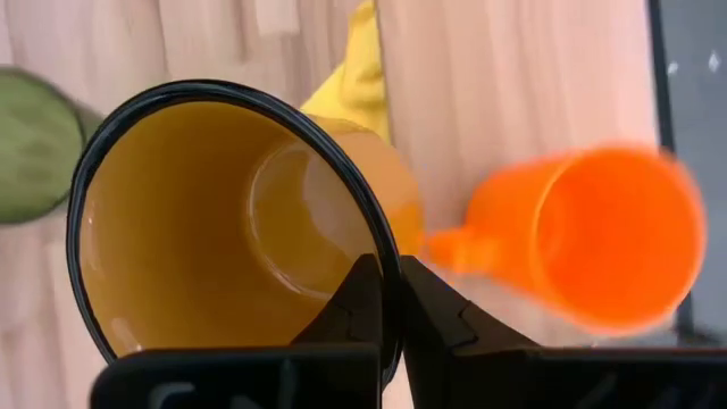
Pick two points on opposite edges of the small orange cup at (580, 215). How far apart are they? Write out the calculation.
Real size ≈ 7.7 cm
Opposite edges: (543, 301), (611, 146)
Size in the image = √((611 − 543)² + (301 − 146)²) = 169 px
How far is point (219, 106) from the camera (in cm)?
10.6
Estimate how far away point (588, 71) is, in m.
0.264
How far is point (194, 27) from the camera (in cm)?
37.2
